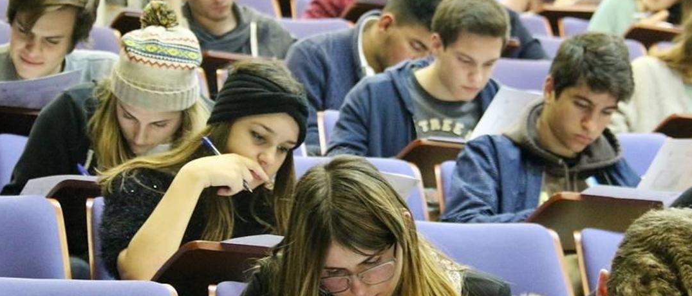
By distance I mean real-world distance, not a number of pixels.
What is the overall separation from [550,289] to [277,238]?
975 millimetres

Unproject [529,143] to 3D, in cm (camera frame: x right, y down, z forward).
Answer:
(46, -1, 606)

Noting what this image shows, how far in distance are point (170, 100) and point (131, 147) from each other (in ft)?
0.57

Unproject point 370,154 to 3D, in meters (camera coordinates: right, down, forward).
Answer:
(0.07, 0.02, 6.93)

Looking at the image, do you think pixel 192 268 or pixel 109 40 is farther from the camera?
pixel 109 40

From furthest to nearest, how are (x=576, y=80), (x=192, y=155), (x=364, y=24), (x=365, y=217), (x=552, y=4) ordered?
(x=552, y=4)
(x=364, y=24)
(x=576, y=80)
(x=192, y=155)
(x=365, y=217)

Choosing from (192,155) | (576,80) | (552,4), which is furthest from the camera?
(552,4)

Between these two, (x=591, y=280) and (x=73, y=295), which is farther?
(x=591, y=280)

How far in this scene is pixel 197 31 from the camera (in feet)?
27.4

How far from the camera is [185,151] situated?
5070 millimetres

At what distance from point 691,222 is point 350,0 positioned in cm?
627

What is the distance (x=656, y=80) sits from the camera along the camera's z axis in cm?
806

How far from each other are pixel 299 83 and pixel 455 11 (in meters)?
1.80

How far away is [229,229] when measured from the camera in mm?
4907

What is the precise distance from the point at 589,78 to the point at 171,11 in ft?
3.53

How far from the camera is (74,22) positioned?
6.40 meters

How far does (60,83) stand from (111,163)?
0.66m

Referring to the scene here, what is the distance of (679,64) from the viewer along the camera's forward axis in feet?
26.6

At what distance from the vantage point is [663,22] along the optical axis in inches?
396

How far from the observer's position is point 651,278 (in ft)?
11.7

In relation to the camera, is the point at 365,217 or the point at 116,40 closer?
the point at 365,217

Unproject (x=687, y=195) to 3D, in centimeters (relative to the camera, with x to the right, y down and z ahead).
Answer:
(71, 10, 506)

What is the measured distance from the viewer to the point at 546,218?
18.3ft
